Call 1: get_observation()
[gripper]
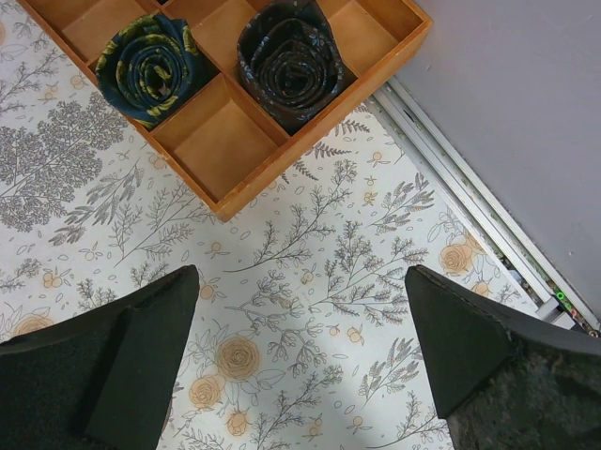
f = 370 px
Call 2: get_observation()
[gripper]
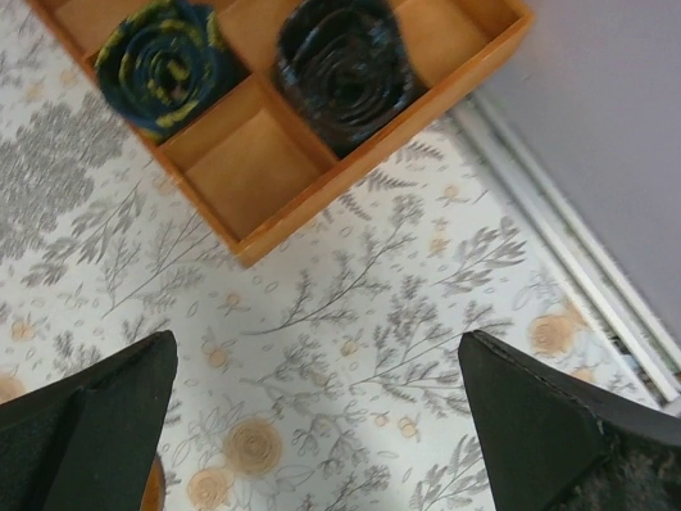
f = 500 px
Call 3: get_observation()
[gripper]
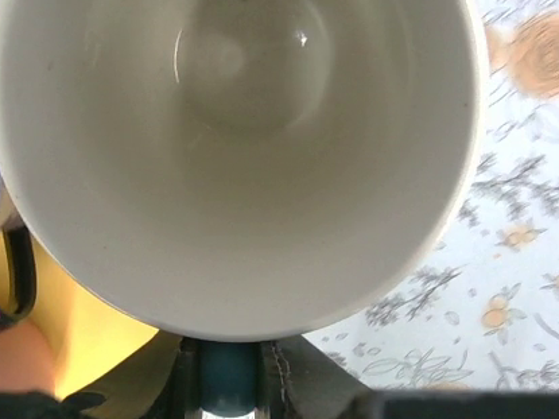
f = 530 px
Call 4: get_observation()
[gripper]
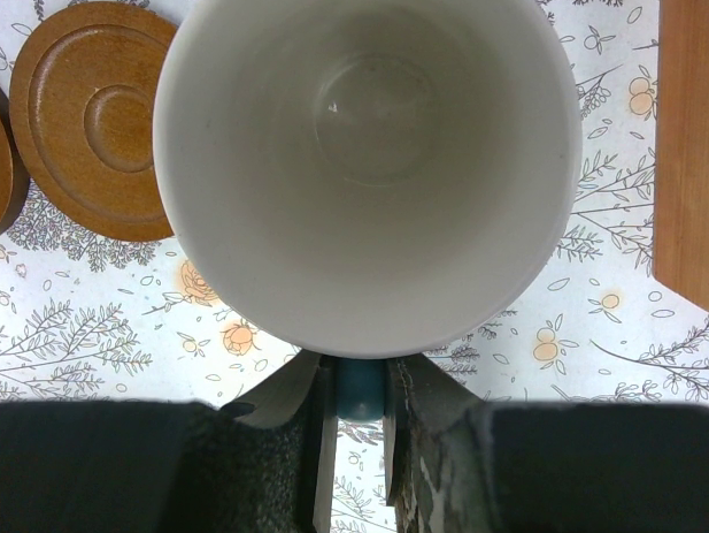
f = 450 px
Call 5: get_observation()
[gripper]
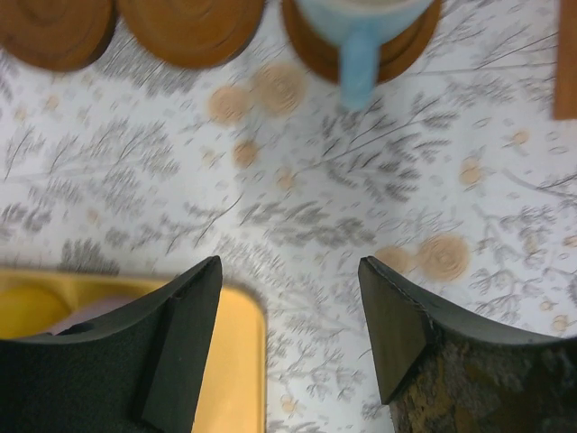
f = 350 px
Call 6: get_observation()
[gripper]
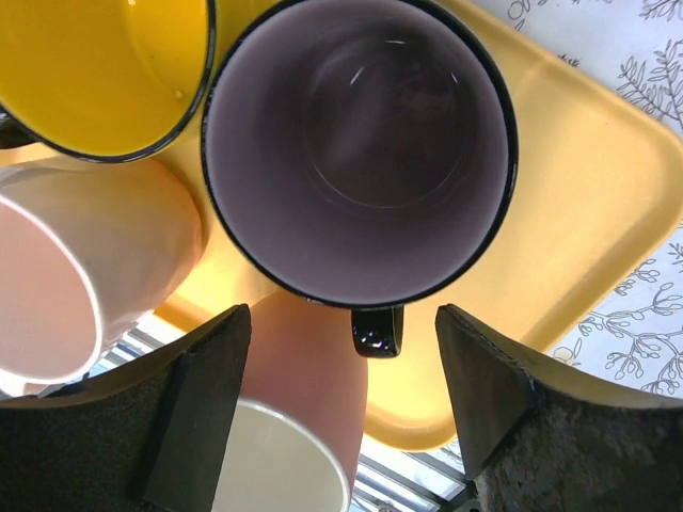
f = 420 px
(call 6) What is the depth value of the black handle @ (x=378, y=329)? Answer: approx. 148mm
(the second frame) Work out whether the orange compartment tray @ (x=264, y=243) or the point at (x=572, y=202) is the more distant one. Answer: the point at (x=572, y=202)
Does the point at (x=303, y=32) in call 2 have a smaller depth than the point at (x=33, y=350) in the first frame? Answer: no
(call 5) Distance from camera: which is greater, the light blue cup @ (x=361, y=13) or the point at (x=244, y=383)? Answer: the point at (x=244, y=383)
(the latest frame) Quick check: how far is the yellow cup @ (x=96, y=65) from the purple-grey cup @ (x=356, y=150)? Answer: approx. 112mm
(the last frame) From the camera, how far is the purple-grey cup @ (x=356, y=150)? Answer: approx. 188mm
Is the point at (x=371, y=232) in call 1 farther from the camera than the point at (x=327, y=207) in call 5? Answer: yes
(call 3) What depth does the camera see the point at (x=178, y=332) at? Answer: approx. 96mm
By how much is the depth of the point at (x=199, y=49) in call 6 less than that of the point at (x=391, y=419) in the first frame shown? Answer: 142mm
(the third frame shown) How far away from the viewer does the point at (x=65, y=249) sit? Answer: approx. 91mm
